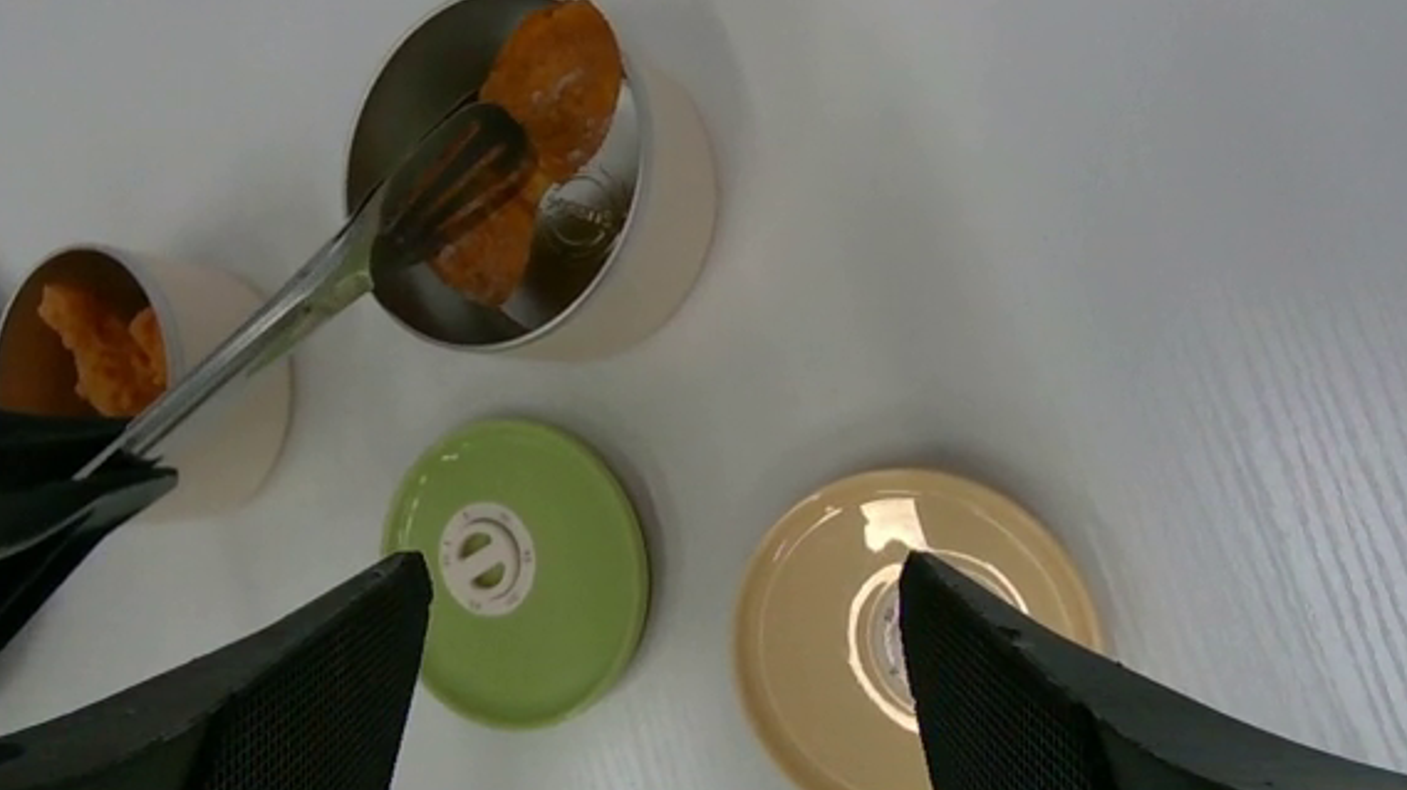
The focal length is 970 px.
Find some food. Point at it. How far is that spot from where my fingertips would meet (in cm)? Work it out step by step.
Where the fingertips would meet: pixel (656, 566), depth ≈ 14.9 cm
Food: pixel (558, 68), depth ≈ 28.3 cm
Forward = object depth - fingertip depth = 28.3 - 14.9 = 13.4 cm
Right of the fingertips ≈ -3.2 cm
Down from the fingertips ≈ -12.7 cm
Total distance = √(forward² + right² + down²) = √(13.4² + (-3.2)² + (-12.7)²) = 18.7 cm
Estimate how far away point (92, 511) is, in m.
0.289
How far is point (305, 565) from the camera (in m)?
0.415
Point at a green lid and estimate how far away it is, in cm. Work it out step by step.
Pixel: (523, 526)
Opposite edges: (479, 422), (564, 717)
Apparent size = √((564 - 479)² + (717 - 422)²) = 307 px
Real size ≈ 11.3 cm
Depth = focal length · real size / apparent size = 970 · 11.3 / 307 = 35.7 cm
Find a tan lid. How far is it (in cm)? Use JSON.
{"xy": [821, 672], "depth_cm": 31.4}
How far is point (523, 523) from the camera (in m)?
0.359
